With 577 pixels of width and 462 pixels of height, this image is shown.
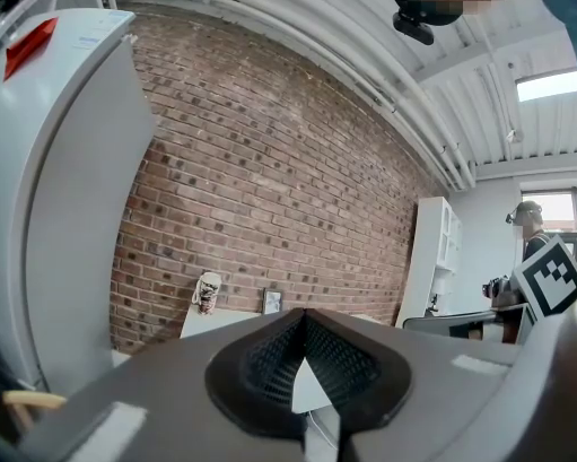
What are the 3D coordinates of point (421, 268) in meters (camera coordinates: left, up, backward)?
(-1.183, -0.339, -1.261)

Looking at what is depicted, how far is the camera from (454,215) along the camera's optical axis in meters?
1.411

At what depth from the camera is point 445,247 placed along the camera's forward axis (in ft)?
4.114

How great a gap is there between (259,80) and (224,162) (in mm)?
569

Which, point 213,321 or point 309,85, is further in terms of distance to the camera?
point 309,85

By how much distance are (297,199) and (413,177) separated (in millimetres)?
1416

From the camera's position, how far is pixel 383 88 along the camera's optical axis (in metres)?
0.995

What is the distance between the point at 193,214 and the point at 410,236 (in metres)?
1.792

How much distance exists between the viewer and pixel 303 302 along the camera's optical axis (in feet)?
3.216

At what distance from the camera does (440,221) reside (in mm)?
1186

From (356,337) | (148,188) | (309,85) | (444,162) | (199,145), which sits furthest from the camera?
(444,162)

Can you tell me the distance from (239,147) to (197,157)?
0.215 meters

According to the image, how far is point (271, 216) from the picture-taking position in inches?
35.00

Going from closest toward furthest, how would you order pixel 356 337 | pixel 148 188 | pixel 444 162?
pixel 356 337, pixel 148 188, pixel 444 162

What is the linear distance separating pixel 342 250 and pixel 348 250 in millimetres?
51

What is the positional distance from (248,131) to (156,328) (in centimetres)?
109.0

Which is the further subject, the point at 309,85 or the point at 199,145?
the point at 309,85

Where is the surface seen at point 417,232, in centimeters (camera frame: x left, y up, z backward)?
(-122.1, -1.2, -138.2)

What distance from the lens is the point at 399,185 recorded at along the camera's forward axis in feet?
4.460

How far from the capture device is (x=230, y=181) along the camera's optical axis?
0.800m

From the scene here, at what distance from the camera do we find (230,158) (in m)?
0.793

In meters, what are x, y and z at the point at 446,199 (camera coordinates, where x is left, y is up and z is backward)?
(-2.336, 0.474, -1.936)

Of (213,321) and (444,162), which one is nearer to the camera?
(213,321)
